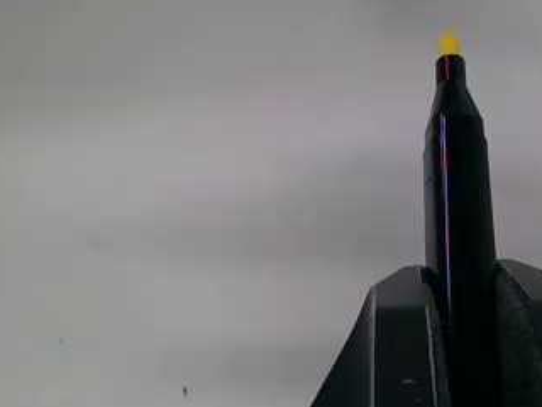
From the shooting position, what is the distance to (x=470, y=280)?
89 mm

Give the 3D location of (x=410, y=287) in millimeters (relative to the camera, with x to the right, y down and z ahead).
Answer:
(18, 11, 86)

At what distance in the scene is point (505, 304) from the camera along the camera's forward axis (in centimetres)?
8.1

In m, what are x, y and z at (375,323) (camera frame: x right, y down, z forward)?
(0.012, 0.014, 0.075)

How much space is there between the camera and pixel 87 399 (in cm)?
18.8

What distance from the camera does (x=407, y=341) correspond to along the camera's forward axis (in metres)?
0.07

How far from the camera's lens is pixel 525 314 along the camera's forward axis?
0.231ft

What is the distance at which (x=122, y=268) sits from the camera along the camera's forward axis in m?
0.21

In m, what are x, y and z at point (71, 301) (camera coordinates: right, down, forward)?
(-0.057, 0.028, 0.200)

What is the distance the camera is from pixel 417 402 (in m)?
0.06

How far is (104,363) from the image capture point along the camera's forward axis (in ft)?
0.64

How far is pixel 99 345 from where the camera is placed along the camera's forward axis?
0.20 meters
